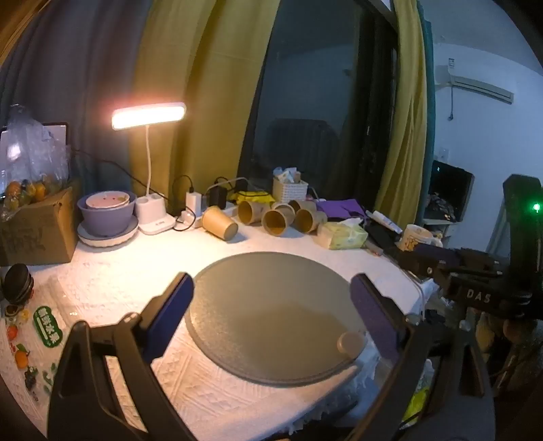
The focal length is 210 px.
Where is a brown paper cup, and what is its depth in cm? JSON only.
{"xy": [216, 222], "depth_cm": 50.6}
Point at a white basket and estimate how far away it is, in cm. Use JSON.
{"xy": [283, 192], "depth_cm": 68.6}
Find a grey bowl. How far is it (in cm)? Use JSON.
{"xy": [106, 222], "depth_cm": 36.3}
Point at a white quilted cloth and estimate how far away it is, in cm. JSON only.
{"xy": [104, 285], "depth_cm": 26.8}
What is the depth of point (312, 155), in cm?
100.3
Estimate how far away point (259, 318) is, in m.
0.294
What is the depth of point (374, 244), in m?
0.572
